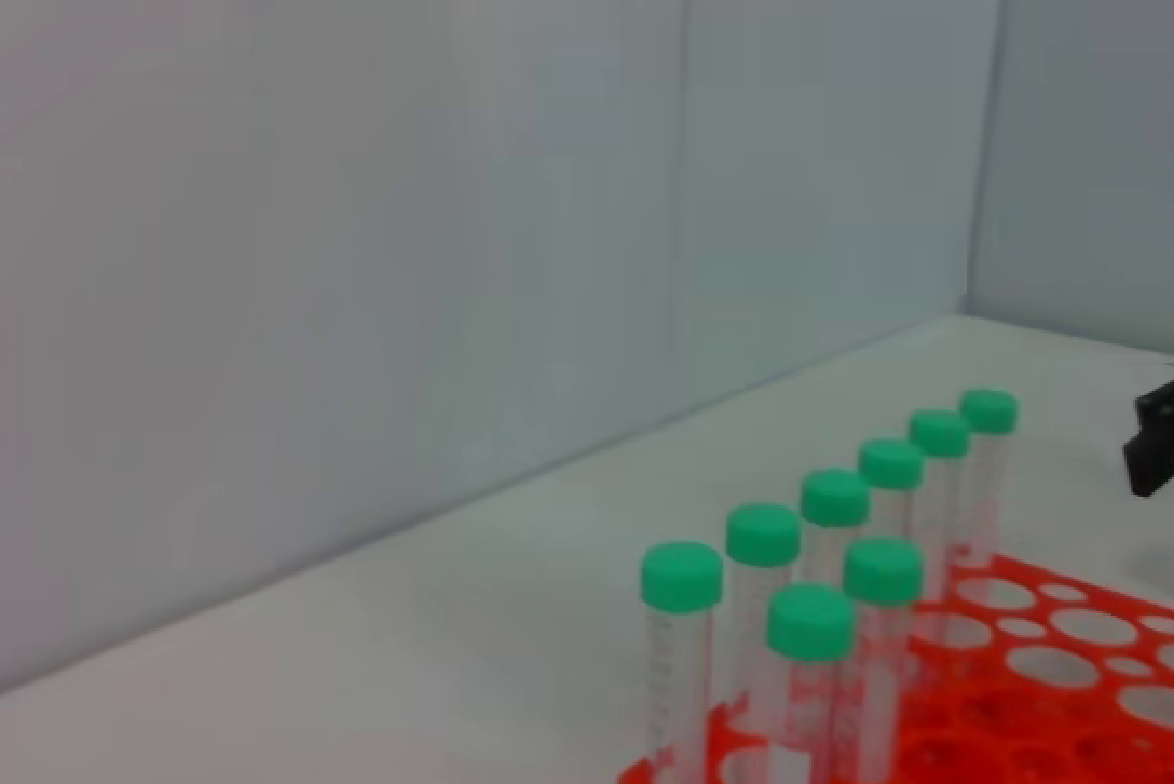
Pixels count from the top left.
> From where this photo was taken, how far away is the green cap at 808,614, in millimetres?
306 millimetres
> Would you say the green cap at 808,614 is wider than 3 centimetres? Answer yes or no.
no
